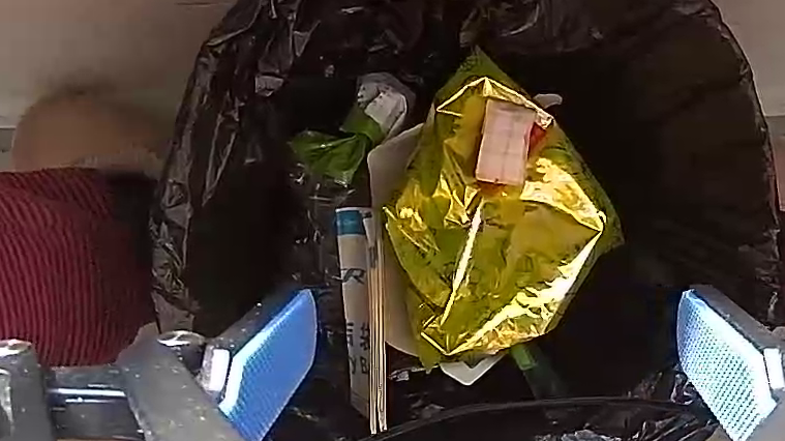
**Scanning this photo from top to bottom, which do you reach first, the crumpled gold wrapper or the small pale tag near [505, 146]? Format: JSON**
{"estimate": "the small pale tag"}

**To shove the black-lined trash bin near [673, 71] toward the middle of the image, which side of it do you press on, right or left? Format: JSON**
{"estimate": "right"}

